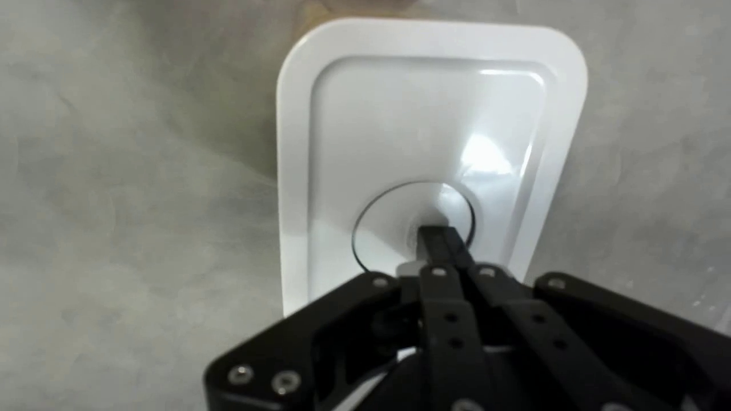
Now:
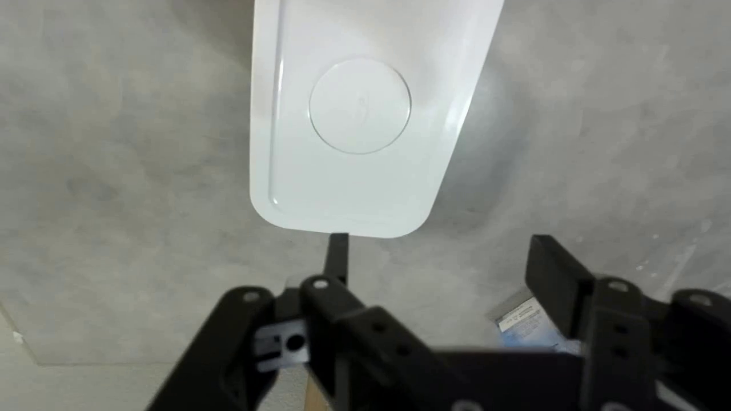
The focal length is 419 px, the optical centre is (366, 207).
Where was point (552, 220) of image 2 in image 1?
[598, 270]
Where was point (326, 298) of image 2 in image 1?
on the gripper
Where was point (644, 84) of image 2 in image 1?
[683, 120]
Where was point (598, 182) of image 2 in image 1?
[644, 225]
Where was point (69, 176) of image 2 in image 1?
[63, 305]
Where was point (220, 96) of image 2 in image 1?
[225, 199]
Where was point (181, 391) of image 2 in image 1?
on the gripper
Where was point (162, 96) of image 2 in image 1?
[160, 208]
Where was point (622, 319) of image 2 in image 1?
on the gripper
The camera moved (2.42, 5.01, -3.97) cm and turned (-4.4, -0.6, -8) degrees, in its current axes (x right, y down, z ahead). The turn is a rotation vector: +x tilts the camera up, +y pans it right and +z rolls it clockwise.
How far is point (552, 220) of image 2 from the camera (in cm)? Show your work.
In image 1: (598, 270)
Lens distortion: small
With the camera's turn undone = (598, 270) rotated by (4.4, 0.6, 8) degrees = (592, 269)
Shift in y = 269 − 220 = 49 px
Pixels from centre = 269 − 207 = 62 px
Depth = (focal length × move down − pixels from centre × move ahead) ÷ shift = (419 × 5.01 − 62 × (-3.97)) ÷ 49 = (2099.19 − (-246.14)) ÷ 49 = 2345.33 ÷ 49 = 47.9 cm
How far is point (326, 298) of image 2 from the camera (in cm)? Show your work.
In image 1: it moves with the camera, so can't triangulate
Estimated depth ≈ 11.2 cm
